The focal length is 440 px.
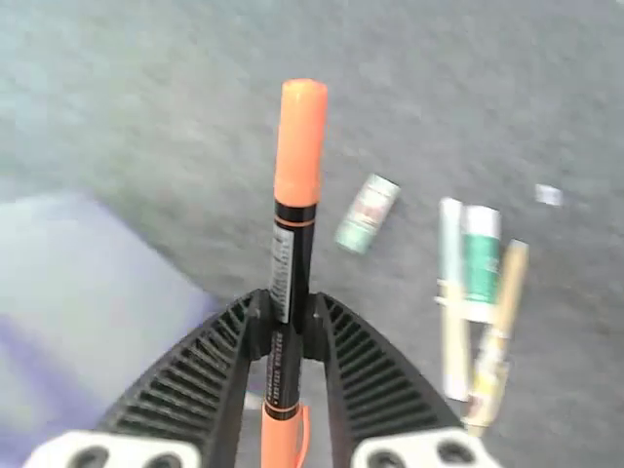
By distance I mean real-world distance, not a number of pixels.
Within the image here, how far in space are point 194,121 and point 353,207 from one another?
0.159 metres

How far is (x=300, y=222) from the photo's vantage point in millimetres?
116

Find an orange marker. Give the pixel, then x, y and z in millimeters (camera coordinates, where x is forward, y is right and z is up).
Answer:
(294, 166), at (110, -3, 16)

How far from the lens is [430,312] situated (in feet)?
1.066

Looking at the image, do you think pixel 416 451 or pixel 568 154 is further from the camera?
pixel 568 154

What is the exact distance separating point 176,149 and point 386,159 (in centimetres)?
17.9

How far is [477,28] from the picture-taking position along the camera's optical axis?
1.221 ft

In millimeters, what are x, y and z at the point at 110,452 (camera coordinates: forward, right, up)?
(71, -31, -35)

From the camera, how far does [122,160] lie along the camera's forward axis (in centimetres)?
38.8

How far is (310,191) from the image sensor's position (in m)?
0.113

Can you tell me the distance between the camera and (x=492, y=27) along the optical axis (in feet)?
1.216

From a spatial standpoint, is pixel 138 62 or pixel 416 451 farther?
pixel 138 62

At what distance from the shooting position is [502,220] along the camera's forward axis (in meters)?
0.334

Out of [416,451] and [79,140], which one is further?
[79,140]

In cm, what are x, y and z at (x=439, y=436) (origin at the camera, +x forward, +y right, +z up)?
(7.7, 2.3, -3.5)

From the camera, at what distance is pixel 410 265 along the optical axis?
335 millimetres

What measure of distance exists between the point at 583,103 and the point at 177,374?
375mm

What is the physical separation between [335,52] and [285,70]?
0.153ft
